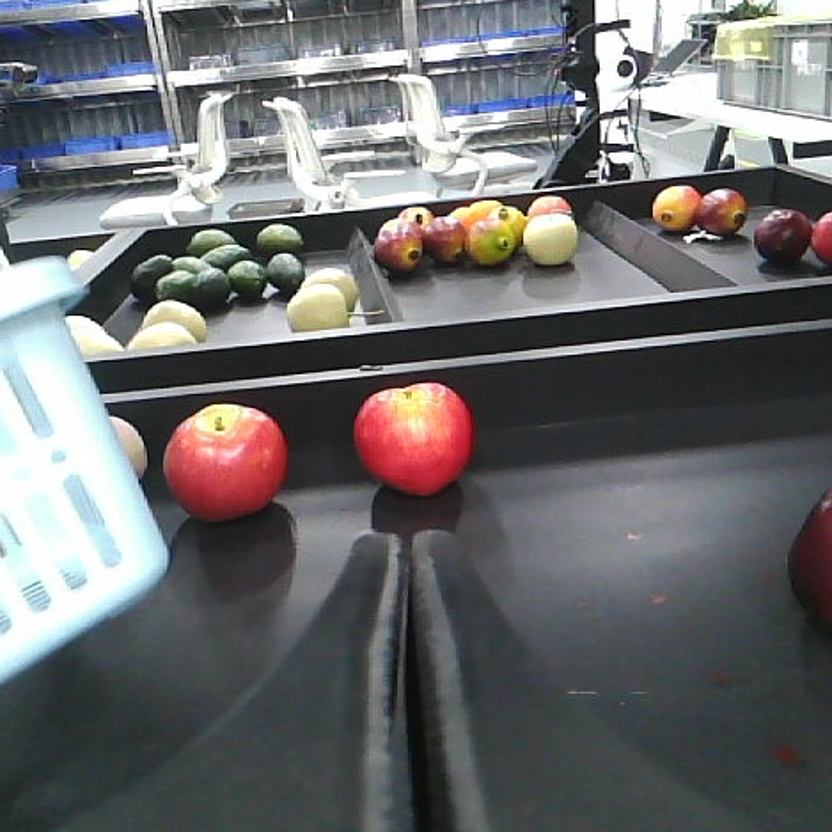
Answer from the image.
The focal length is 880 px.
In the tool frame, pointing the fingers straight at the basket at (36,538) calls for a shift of 16.0 cm to the left and 13.5 cm down.
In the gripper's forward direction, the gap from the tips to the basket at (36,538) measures 24.1 cm.
